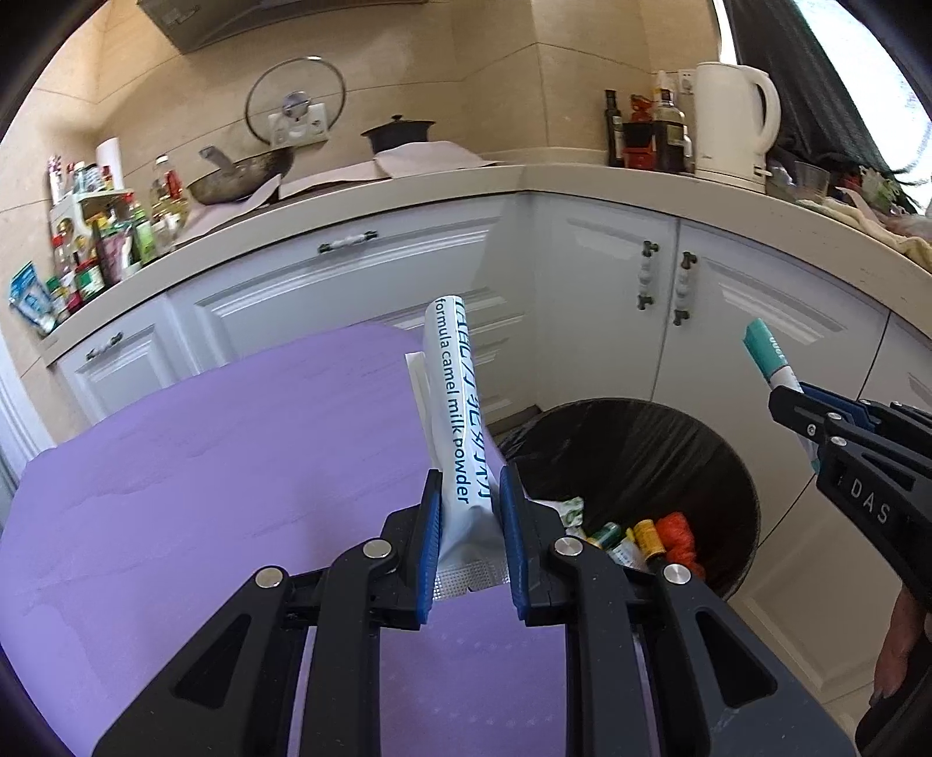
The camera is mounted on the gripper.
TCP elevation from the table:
7.1 centimeters
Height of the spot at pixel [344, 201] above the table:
14.2 centimeters
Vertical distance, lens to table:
17.7 centimeters
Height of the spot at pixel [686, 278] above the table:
2.5 centimeters
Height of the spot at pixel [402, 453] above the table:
0.0 centimeters
